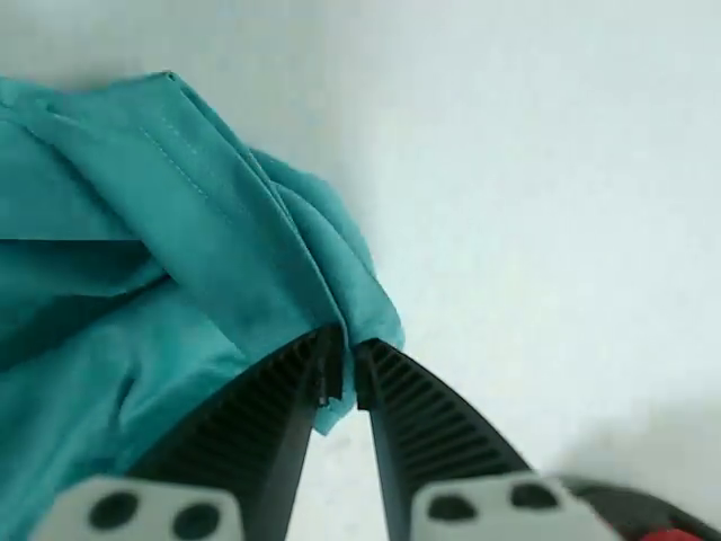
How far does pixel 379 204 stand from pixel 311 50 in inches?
2.24

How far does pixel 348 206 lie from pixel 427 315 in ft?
0.174

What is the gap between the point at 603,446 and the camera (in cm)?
22.2

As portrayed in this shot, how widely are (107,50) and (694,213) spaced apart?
0.222 metres

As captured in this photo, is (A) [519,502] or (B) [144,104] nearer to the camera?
(A) [519,502]

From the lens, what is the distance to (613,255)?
0.202 metres

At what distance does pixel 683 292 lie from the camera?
0.209 metres

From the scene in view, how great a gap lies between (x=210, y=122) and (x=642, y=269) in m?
0.172

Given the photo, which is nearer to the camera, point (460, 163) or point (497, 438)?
point (497, 438)

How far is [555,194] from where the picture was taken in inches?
7.62

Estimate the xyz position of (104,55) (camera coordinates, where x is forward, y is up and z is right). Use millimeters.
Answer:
(165, 70, -86)

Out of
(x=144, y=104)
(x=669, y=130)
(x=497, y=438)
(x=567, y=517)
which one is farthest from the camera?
(x=669, y=130)

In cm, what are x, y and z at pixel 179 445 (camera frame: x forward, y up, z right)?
(8.7, -3.0, -3.3)

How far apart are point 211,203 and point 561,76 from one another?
0.424 feet

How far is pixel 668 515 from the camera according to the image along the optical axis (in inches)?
8.56

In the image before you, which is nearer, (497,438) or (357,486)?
(497,438)

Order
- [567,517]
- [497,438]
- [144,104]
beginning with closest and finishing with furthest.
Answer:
[567,517], [497,438], [144,104]

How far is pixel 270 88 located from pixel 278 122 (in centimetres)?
1.1

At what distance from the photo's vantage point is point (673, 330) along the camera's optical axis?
213 millimetres

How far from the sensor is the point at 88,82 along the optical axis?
6.56 inches

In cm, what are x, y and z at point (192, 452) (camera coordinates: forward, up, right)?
(8.6, -3.1, -3.0)

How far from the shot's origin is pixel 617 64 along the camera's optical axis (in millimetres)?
183

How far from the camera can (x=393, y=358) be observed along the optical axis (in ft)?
0.399
